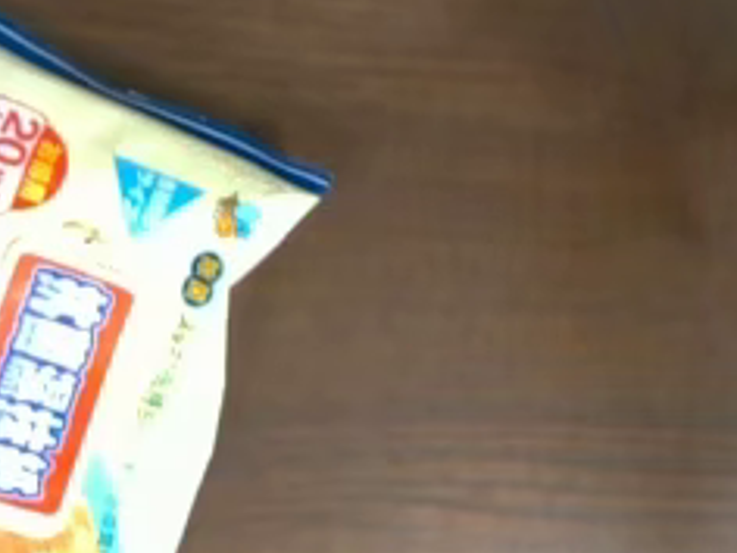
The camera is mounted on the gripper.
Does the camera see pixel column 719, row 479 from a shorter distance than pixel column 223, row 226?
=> No.
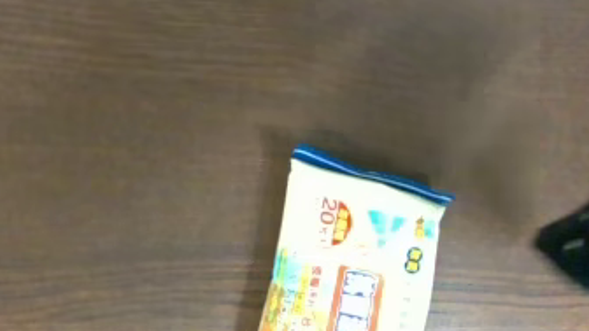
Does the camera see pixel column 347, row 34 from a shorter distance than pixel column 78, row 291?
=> No.
